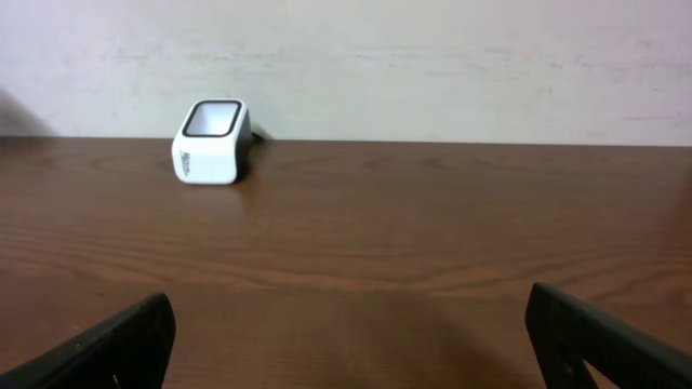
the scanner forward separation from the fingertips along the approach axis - 14.8 in
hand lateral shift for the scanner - left: 6.9 in
